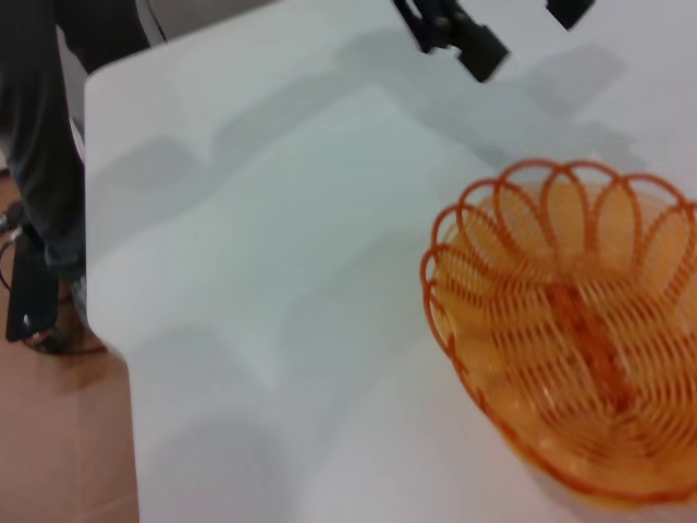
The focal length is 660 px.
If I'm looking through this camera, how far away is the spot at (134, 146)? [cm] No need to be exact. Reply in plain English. The z-distance from the camera to the spot at (134, 146) is 57 cm.
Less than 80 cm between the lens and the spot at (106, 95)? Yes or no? yes
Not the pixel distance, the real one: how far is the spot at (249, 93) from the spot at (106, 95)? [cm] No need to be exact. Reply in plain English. Measured in 3D, the distance from the spot at (249, 93) to the spot at (106, 95) is 16 cm.
